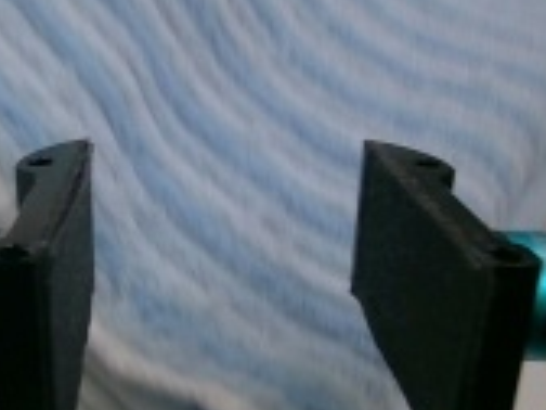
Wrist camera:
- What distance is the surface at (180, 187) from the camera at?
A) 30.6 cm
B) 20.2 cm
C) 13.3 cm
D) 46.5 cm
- C) 13.3 cm
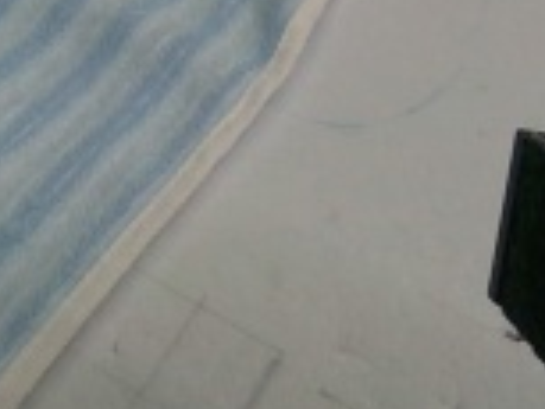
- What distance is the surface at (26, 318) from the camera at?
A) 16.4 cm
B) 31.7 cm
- A) 16.4 cm
